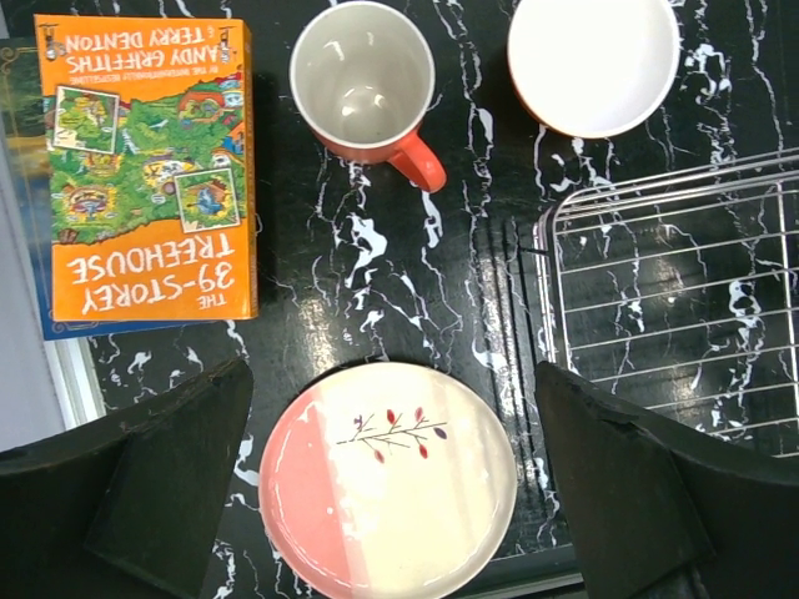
As a diptych made by cutting this image in two, which panel omits the orange-and-green paperback book, left or right?
Answer:
right
A cursor meant for the orange-and-green paperback book was placed on the twig motif by mistake. Which direction, as seen in this photo, corrects it: left or right?
Answer:
left
Were the photo printed and hung upside down on a wall, which of the twig motif or the orange-and-green paperback book would be seen nearer the ceiling?
Answer:
the twig motif
